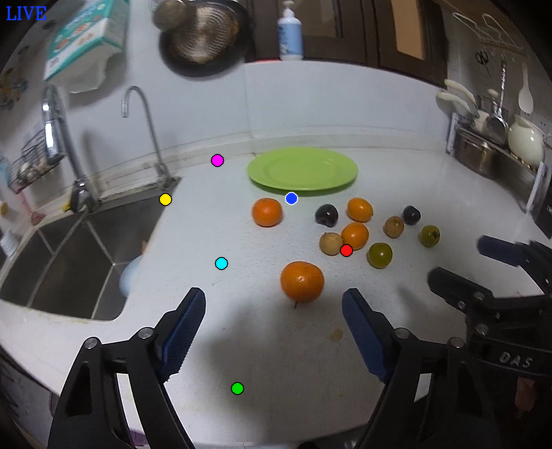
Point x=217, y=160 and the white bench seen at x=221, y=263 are 0.371 m apart.
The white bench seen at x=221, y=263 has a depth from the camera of 0.241 m.
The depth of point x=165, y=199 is 0.439 m.
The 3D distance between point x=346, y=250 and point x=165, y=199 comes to 0.400 m.
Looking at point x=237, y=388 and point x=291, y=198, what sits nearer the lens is point x=237, y=388.
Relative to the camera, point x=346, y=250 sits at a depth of 0.240 m.
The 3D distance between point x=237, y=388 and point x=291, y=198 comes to 0.280 m.
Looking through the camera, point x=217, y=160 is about 0.520 m away.
